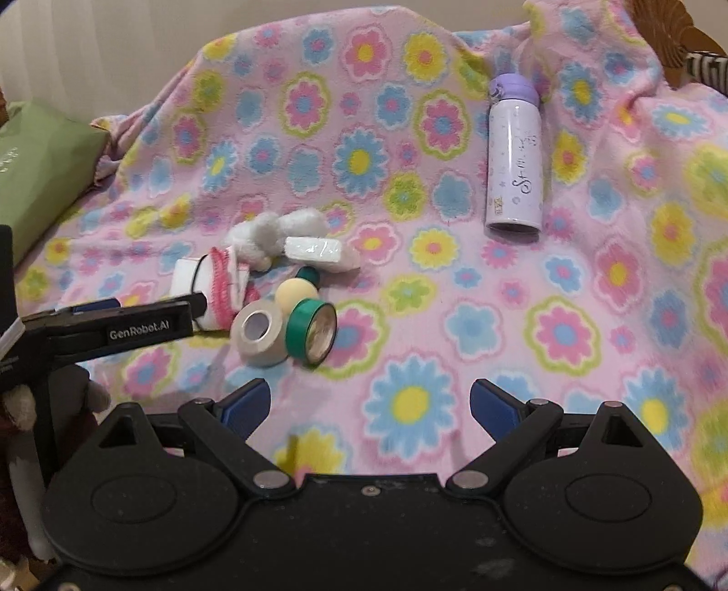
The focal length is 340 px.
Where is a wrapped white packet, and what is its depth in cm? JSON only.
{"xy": [314, 250], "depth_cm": 30.0}
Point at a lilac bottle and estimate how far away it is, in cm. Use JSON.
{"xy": [514, 155], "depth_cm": 31.8}
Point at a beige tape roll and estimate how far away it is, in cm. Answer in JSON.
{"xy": [260, 332], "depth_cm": 25.6}
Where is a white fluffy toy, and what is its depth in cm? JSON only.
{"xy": [273, 230], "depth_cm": 31.5}
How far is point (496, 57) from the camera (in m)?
0.326
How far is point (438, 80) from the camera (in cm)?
32.9
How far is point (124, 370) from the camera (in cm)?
25.6
